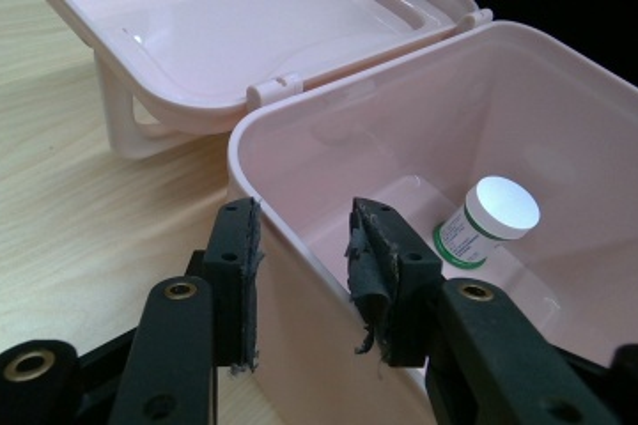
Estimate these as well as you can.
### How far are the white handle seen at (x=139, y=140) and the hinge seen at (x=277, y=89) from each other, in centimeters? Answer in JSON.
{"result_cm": 12.4}

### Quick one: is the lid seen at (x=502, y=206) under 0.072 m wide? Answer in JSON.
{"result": true}

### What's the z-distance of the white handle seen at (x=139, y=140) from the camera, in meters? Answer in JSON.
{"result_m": 0.216}

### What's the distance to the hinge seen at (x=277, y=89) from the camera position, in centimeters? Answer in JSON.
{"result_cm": 11.9}

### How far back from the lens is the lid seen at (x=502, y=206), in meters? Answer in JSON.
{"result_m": 0.227}

